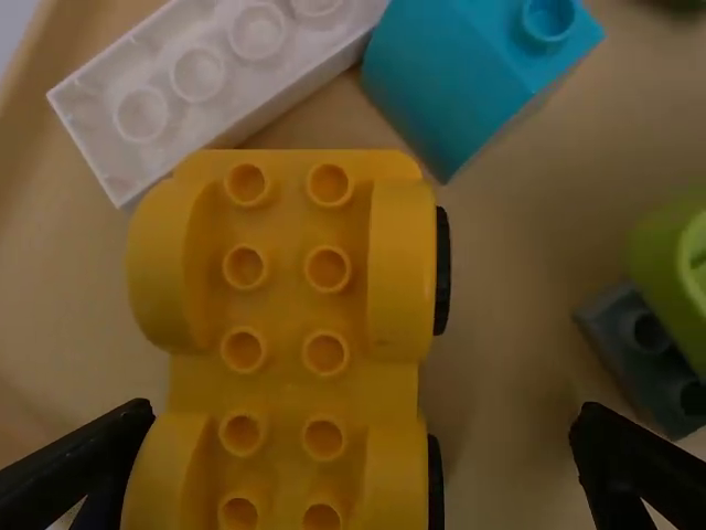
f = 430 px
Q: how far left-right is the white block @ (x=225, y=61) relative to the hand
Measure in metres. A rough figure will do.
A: left 0.03 metres
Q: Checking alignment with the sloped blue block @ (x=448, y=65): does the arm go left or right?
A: right
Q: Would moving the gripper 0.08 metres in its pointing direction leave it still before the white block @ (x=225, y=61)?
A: nope
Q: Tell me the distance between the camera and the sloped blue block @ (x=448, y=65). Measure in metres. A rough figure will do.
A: 0.08 metres
